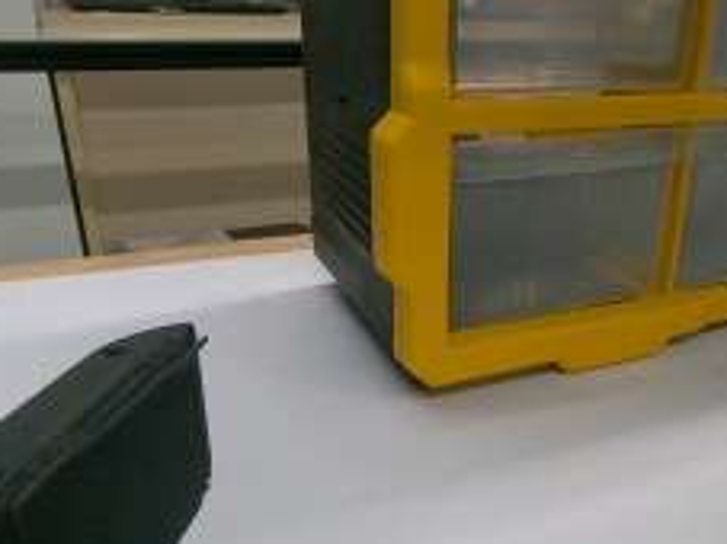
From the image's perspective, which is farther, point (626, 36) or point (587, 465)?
point (626, 36)

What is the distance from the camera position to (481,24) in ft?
0.803

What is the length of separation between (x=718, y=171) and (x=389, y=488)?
0.690ft

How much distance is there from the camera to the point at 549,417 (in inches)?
10.44

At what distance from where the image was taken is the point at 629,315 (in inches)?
11.69

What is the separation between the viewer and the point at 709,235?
31.6 centimetres

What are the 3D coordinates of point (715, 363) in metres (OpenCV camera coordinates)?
(0.163, 0.042, 0.301)

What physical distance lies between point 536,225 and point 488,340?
5.1 centimetres

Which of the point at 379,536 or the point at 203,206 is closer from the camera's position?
the point at 379,536

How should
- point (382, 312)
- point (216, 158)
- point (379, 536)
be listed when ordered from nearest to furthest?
point (379, 536)
point (382, 312)
point (216, 158)

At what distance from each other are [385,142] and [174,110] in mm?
1162

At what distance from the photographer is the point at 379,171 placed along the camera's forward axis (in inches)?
9.75

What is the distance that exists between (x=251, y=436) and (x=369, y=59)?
0.148m

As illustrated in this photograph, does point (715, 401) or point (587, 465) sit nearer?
point (587, 465)

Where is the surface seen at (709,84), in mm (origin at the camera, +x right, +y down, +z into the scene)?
(148, -81, 284)

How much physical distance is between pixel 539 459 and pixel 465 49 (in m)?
0.148

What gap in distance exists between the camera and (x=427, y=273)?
0.256 m

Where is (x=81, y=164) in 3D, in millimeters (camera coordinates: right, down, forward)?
(-490, -187, 1303)

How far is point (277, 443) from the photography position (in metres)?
0.257

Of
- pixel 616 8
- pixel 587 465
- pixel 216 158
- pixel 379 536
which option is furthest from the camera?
pixel 216 158

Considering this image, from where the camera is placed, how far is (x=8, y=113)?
1.232 metres

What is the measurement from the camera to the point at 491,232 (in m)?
0.274
